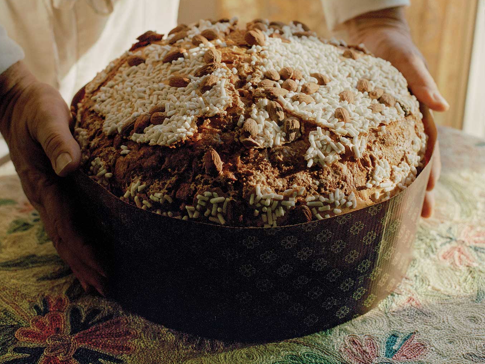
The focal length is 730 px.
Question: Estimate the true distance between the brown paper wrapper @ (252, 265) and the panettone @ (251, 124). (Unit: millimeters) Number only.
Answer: 100

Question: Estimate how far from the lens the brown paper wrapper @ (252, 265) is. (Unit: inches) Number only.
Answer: 19.2

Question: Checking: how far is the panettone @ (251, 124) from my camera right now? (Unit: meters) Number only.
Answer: 0.515

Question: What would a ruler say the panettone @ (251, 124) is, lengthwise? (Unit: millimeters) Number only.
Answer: 258

